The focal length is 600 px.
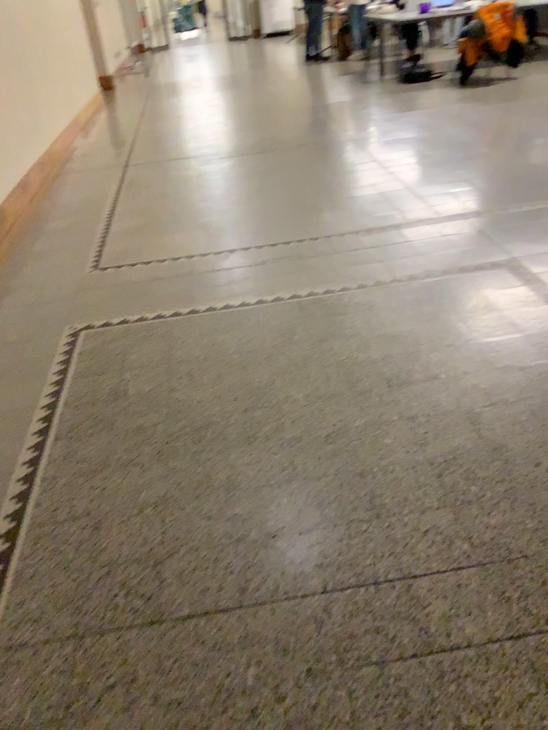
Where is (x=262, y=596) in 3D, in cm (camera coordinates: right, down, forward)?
(-3, 59, 150)

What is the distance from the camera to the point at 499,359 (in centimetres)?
226

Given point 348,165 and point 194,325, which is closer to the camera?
point 194,325

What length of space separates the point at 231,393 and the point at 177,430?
0.27 metres

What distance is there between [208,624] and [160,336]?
4.88ft

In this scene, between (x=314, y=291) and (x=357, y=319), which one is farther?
(x=314, y=291)

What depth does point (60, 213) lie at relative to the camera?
4.43 metres

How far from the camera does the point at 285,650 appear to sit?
1.37m

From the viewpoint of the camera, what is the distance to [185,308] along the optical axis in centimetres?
291

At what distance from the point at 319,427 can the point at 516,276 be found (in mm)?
1415

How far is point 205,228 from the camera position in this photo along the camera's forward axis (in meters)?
3.87

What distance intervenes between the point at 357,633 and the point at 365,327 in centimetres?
142

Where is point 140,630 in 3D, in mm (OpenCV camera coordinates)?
(-318, 655, 1446)

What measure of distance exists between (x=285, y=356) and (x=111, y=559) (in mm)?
1088

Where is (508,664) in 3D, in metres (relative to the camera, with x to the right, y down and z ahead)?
(0.50, 0.66, 1.29)

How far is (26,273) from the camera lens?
352cm

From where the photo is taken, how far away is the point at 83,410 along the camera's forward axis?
226cm

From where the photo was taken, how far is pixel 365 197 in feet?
13.4

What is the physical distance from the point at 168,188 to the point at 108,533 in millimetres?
3512

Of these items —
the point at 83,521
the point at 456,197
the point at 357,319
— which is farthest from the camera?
the point at 456,197

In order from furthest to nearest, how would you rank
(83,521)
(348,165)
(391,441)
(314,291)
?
(348,165) > (314,291) > (391,441) > (83,521)

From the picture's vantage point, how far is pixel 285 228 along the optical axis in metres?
3.72

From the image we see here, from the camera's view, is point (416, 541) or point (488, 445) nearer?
point (416, 541)
